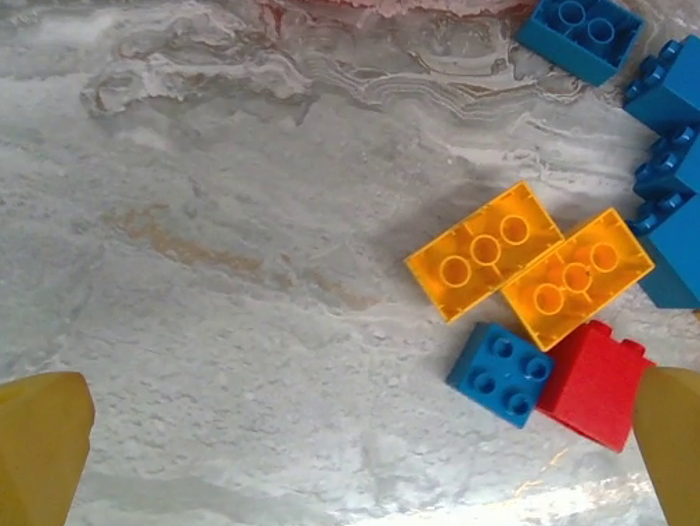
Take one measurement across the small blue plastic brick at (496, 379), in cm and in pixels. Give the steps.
Real size ~ 3.2 cm
Opposite edges: (482, 405), (520, 338)
Size in the image = sqrt((520 - 482)**2 + (405 - 338)**2) = 77 px
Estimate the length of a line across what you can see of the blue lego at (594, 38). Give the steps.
Real size ~ 4.8 cm
Opposite edges: (537, 4), (626, 57)
Size in the image = sqrt((626 - 537)**2 + (57 - 4)**2) = 104 px
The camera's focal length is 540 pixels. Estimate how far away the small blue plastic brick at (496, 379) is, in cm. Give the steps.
Depth = focal length * real size / size in the image = 540 * 3.2 / 77 = 22.4 cm
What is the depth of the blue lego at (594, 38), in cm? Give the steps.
Depth = focal length * real size / size in the image = 540 * 4.8 / 104 = 24.9 cm
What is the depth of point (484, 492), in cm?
23.0
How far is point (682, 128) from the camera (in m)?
0.246
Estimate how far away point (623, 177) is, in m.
0.264
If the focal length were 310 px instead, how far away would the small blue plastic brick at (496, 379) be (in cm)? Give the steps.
Depth = focal length * real size / size in the image = 310 * 3.2 / 77 = 12.9 cm
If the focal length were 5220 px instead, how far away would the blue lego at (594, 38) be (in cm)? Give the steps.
Depth = focal length * real size / size in the image = 5220 * 4.8 / 104 = 240.9 cm
